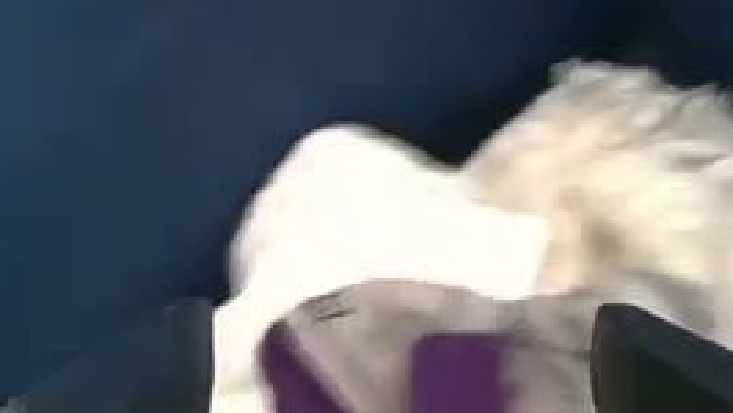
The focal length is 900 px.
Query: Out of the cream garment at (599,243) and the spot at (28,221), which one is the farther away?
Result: The cream garment at (599,243).
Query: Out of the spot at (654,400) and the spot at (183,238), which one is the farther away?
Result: The spot at (183,238).
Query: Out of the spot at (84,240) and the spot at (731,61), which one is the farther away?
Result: The spot at (731,61).
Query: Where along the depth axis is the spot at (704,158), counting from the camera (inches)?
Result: About 13 in.
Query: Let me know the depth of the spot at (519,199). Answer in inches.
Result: About 14 in.
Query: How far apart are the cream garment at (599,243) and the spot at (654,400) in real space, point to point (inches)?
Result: About 10 in.
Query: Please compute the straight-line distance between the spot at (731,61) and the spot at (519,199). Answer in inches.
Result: About 4 in.
